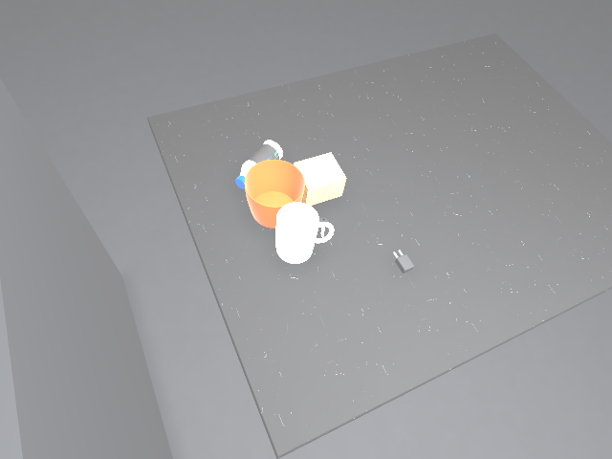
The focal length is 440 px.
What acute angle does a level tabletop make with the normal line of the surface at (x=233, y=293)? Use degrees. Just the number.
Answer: 90
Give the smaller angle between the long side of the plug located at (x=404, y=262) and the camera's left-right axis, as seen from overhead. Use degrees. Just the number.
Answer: 64
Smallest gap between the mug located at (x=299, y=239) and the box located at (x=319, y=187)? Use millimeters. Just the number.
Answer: 66
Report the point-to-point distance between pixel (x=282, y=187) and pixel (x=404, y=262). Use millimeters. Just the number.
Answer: 313
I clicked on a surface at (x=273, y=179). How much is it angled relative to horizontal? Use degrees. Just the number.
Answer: 81
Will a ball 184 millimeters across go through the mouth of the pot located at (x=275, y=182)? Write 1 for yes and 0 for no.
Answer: 0
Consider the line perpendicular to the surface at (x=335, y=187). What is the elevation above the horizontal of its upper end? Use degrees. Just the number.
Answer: 0
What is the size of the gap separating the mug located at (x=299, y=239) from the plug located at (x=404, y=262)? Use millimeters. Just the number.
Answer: 140
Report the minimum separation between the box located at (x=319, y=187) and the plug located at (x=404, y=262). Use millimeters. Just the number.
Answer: 180
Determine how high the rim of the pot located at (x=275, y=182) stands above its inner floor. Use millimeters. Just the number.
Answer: 93
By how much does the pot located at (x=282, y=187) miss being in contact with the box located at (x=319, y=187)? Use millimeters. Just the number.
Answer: 8
